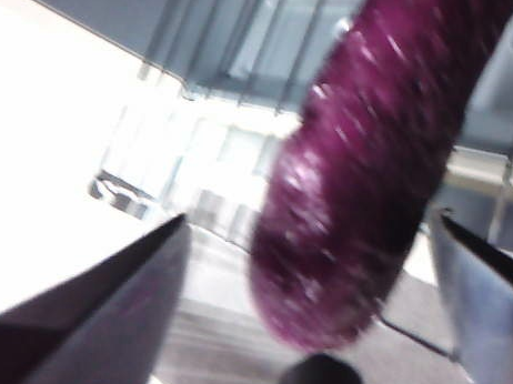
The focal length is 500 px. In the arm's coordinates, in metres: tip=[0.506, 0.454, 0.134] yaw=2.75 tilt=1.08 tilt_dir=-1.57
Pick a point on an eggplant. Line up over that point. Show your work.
Eggplant: at (394, 120)
Going straight down, the gripper lands at: (313, 226)
Error right in the image: about 0.034 m
Error up in the image: about 0.012 m
Image right, in the arm's axes = (cos(yaw), sin(yaw)) = (cos(2.75), sin(2.75)) = (-0.924, 0.382)
Image up, in the arm's axes = (-sin(yaw), cos(yaw)) = (-0.382, -0.924)
Move = error right * image right + error up * image up = 0.034 * (-0.924, 0.382) + 0.012 * (-0.382, -0.924) = (-0.036, 0.002) m
Target = tip + move = (0.506, 0.454) + (-0.036, 0.002) = (0.470, 0.456) m
Length of the move = sqrt((-0.036)^2 + 0.002^2) = 0.036 m
Lined up before the move (within 0.02 m)? 0.036 >= 0.02, so no
